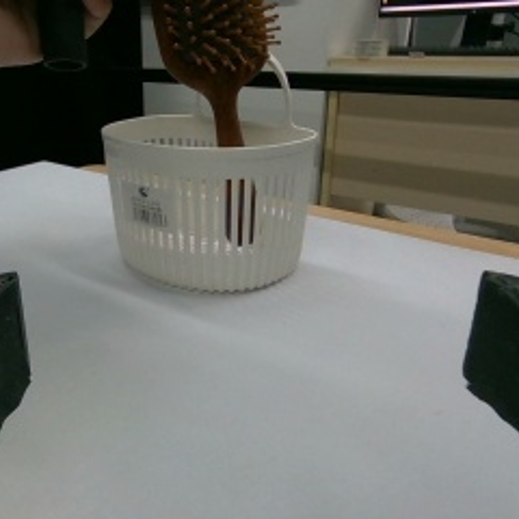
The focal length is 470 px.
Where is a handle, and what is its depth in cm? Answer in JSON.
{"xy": [55, 44], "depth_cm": 25.1}
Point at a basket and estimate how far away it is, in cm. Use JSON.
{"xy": [210, 202], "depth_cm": 29.5}
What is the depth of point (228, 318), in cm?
29.7
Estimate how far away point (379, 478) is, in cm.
18.5
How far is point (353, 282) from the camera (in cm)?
34.2
